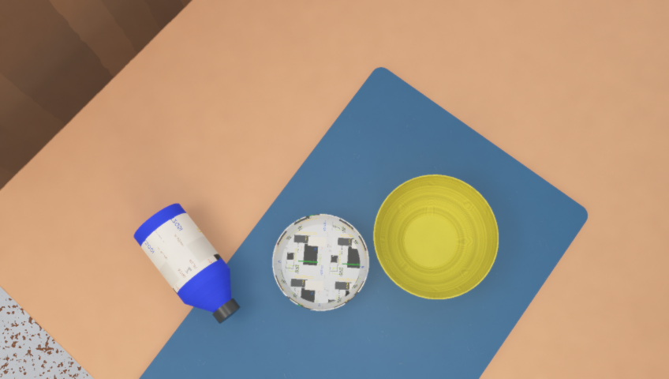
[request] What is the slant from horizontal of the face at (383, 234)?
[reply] 50 deg
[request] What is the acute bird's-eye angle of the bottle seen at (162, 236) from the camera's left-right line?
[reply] 51 deg
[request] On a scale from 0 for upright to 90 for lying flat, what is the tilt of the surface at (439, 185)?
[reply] 34 deg
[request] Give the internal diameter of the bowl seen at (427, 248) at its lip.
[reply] 139 mm
